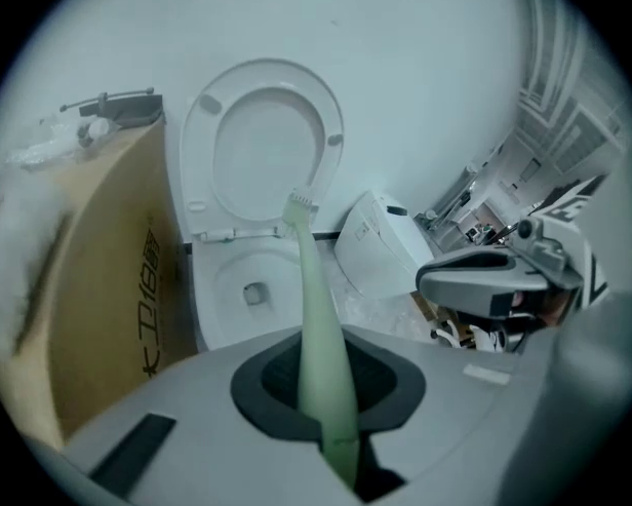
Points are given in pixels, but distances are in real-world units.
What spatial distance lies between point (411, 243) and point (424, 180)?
783 millimetres

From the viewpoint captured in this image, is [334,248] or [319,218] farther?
[334,248]

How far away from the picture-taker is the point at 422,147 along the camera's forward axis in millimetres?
757

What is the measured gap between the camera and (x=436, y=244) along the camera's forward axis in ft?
5.26

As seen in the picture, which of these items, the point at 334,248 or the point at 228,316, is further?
the point at 334,248

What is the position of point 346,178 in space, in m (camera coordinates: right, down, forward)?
(0.159, -0.394, 0.754)

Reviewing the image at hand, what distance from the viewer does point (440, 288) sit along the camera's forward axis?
97mm

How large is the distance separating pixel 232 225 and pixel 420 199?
170.1 centimetres

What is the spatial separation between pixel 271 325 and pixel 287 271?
197 mm

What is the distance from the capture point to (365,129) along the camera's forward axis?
55.2 centimetres

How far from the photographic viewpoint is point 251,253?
46.9 centimetres

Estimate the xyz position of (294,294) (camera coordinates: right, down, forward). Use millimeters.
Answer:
(-75, 146, 537)

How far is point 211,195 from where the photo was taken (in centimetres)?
28.2

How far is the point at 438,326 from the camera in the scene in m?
1.13

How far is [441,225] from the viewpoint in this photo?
1.78 meters

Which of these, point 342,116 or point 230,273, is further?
point 230,273

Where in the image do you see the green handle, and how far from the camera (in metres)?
[324,366], 0.066 metres

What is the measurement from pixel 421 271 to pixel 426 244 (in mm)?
987
